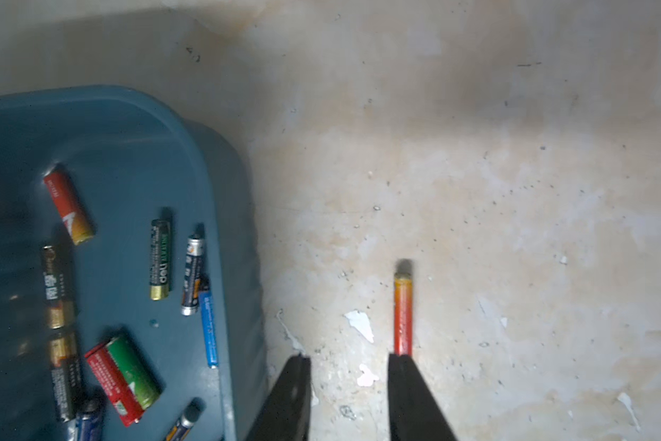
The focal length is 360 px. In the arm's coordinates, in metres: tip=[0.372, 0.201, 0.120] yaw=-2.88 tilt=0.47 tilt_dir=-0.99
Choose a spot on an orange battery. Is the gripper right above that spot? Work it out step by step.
Orange battery: at (402, 310)
Going straight down, the gripper lands at: (363, 268)
Gap right in the picture: about 0.022 m
Gap up in the picture: about -0.018 m
Picture right, in the arm's axes = (cos(yaw), sin(yaw)) = (cos(-2.88), sin(-2.88)) = (-0.966, -0.259)
Picture up, in the arm's axes = (-sin(yaw), cos(yaw)) = (0.259, -0.966)
Move = gap right * picture right + gap up * picture up = 0.022 * (-0.966, -0.259) + (-0.018) * (0.259, -0.966) = (-0.026, 0.012) m
Target = tip + move = (0.372, 0.201) + (-0.026, 0.012) = (0.346, 0.213) m
Distance to move = sqrt((-0.026)^2 + 0.012^2) = 0.029 m
Lined up (within 0.02 m)? 0.029 >= 0.02, so no
